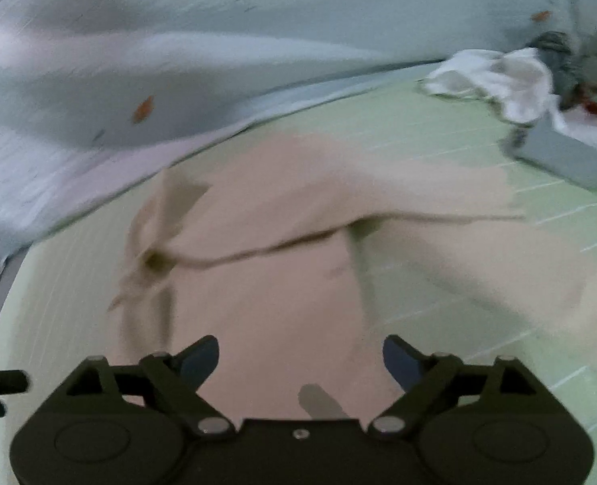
### i need the depth for the crumpled white cloth at pixel (494, 79)
about 383 mm

### is the camera less than 110 mm away from the beige garment at pixel (281, 291)
no

### Please tell me the depth of the point at (483, 237) as seen from the camera.
about 226 mm

### What's the depth to the point at (368, 410)?
about 161 mm

### Of the point at (216, 24) and the point at (219, 278), which is a longer way from the camera?
the point at (216, 24)

